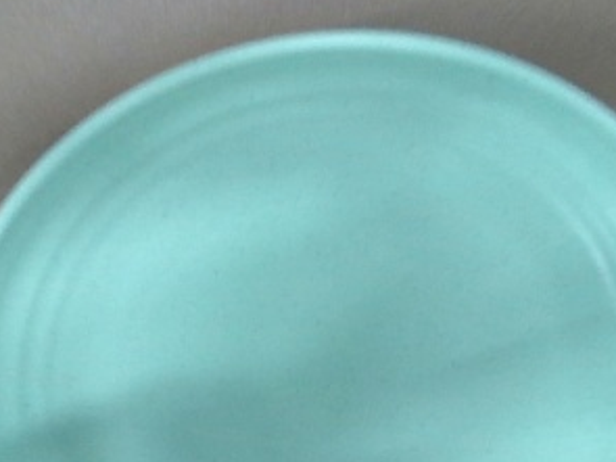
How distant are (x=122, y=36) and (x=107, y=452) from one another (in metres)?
0.105

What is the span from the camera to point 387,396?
0.694 feet

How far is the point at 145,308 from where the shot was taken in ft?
0.655

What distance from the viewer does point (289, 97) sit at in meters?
0.181

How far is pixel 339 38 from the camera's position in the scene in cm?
16.9

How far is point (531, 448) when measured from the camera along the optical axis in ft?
0.713

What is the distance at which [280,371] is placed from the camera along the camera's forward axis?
207mm

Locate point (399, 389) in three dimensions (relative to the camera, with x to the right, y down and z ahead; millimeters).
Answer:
(24, 42, 211)

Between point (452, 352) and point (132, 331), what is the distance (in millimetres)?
82

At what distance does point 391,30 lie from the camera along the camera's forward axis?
195 millimetres

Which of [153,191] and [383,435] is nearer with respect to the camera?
[153,191]

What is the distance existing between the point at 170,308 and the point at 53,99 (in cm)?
5.7

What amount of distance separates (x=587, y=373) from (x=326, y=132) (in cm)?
9.3

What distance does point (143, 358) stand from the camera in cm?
20.3

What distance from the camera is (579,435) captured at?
215mm

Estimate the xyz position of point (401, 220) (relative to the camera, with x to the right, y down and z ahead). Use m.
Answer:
(0.022, -0.002, 0.198)

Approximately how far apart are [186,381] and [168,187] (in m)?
0.052

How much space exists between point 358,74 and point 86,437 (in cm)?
11.4

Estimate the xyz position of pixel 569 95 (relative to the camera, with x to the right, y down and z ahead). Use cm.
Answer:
(5.4, -2.8, 17.4)

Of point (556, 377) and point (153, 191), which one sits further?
point (556, 377)
